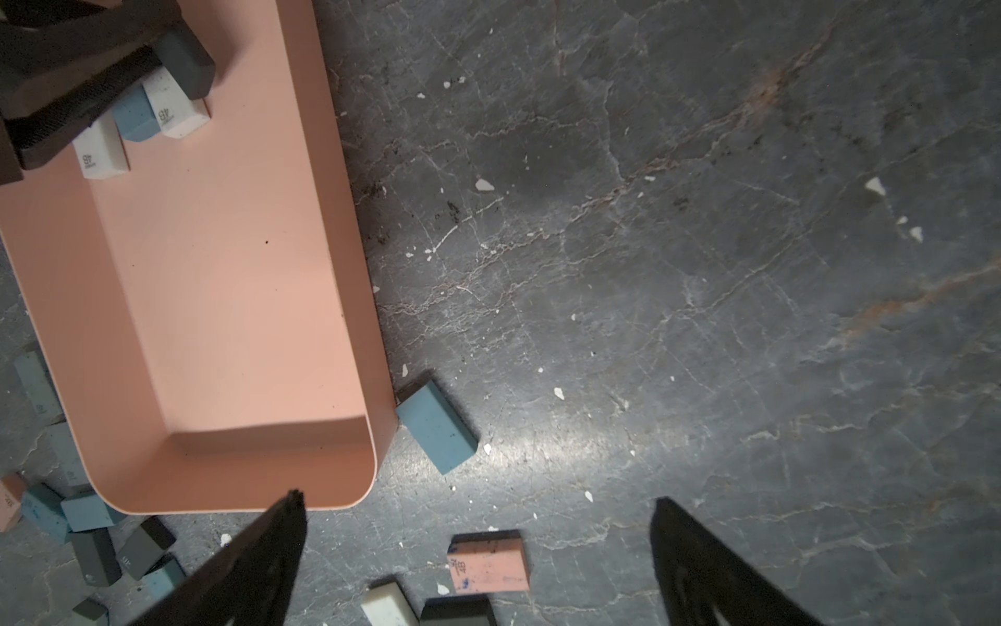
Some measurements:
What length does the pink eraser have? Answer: About 4.5 centimeters.
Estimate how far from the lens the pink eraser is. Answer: About 20.1 centimeters.
